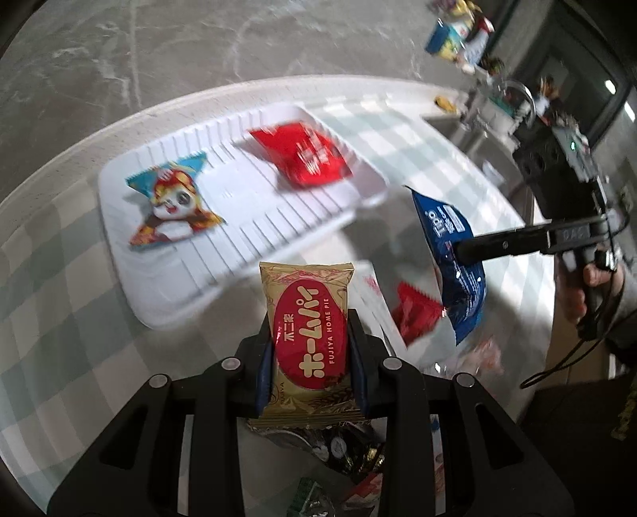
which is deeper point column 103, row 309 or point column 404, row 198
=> The farther one is point column 404, row 198.
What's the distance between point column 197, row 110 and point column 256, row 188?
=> About 5.3 in.
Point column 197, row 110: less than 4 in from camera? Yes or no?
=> no
